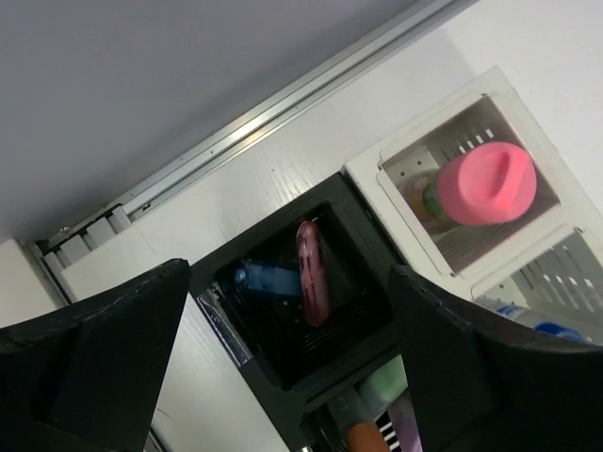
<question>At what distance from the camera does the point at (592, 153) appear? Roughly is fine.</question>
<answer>Close to 34 cm.</answer>
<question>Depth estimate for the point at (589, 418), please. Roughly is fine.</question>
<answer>It's about 5 cm away.</answer>
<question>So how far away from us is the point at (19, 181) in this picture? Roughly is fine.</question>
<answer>That's 26 cm.</answer>
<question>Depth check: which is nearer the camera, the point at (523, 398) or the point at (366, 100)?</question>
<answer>The point at (523, 398), it seems.</answer>
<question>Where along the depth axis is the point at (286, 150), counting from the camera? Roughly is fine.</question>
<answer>About 34 cm from the camera.</answer>
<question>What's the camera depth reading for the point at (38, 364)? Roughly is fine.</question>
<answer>It's roughly 7 cm from the lens.</answer>
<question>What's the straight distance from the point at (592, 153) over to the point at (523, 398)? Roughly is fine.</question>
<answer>~38 cm</answer>
